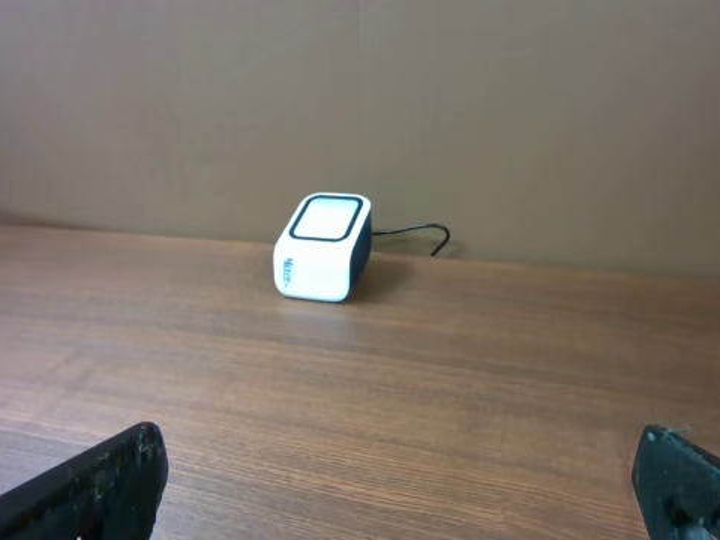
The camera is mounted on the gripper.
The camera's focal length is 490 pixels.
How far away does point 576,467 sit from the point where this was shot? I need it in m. Looks like 0.311 m.
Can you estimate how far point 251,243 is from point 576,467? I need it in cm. Roughly 52.5 cm.
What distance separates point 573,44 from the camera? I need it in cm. Around 49.1 cm.
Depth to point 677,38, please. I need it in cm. 45.8 cm.
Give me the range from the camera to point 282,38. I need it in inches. Its depth is about 23.2 in.
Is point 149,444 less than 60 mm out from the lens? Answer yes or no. no
